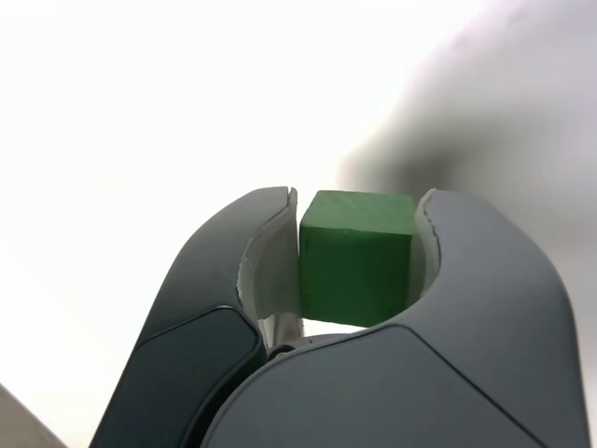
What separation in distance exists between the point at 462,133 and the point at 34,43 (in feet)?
1.021

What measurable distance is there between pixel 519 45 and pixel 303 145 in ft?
0.465

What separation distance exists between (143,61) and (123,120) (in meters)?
0.049

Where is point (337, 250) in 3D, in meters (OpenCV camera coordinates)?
(0.013, 0.008, 0.119)

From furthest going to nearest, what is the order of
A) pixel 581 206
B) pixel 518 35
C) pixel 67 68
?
pixel 67 68
pixel 581 206
pixel 518 35

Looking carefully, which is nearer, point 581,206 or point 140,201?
point 581,206

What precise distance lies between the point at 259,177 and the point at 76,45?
16.3cm

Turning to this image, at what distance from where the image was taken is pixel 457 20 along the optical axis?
209 millimetres

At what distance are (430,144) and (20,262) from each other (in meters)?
0.402

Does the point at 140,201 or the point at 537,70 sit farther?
the point at 140,201

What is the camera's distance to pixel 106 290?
1.186 feet

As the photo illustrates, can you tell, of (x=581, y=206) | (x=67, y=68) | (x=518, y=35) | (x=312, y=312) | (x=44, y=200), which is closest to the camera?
(x=312, y=312)

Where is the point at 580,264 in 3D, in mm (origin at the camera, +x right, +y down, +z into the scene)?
(203, 29, 257)

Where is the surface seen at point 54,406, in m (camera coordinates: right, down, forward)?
(-0.312, 0.235, 0.466)

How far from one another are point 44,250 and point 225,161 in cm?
22.0

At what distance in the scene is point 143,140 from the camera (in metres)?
0.283

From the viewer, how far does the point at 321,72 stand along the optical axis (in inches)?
9.31

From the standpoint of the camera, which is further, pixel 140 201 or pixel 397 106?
pixel 140 201

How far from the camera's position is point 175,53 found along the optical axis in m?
0.250

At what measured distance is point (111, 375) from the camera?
417mm

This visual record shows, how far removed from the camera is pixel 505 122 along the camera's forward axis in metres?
0.227

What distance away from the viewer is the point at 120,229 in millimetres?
324

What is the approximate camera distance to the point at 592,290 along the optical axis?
26.3 cm
